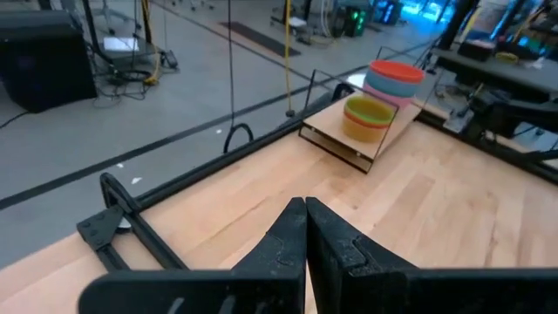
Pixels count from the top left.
Okay, the surface at <140, 133> versus the surface at <302, 81>: which one's closer to the camera?
The surface at <140, 133>.

Okay, the surface at <453, 78> versus the surface at <276, 112>: which one's closer to the camera?
The surface at <453, 78>.

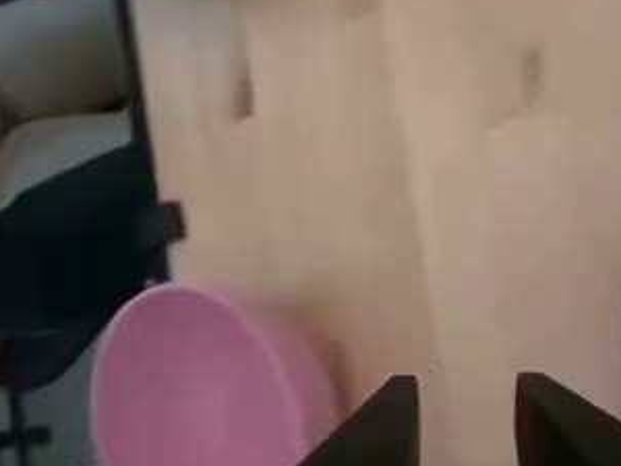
Okay, the surface at <574, 154> versus the surface at <193, 11>: which one's closer to the camera?
The surface at <574, 154>.

Okay, the surface at <330, 464> versus the surface at <439, 125>: which one's closer to the camera?
The surface at <330, 464>.

